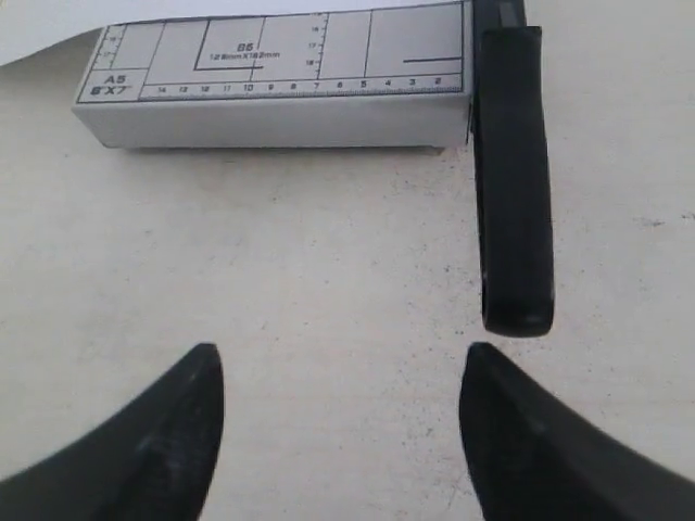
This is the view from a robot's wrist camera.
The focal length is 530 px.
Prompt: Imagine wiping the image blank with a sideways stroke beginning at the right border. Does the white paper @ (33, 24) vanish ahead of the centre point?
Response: no

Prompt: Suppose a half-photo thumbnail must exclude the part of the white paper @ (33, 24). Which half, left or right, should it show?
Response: right

